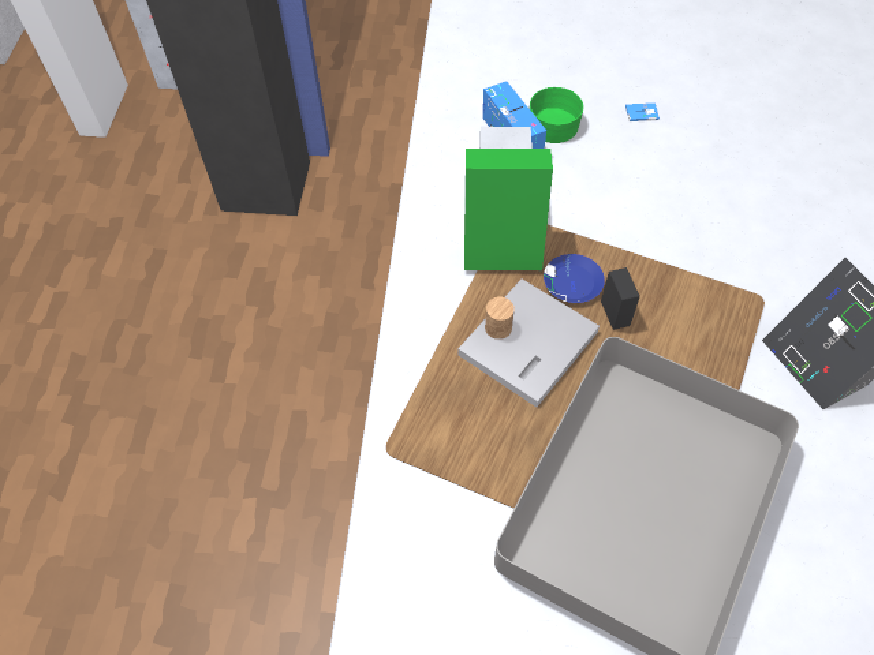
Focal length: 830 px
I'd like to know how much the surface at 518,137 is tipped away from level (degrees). About 0 degrees.
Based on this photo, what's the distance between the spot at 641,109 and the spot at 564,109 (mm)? About 133 mm.
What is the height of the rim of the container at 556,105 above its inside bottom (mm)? About 44 mm.
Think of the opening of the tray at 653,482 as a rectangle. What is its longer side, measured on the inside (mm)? About 346 mm.
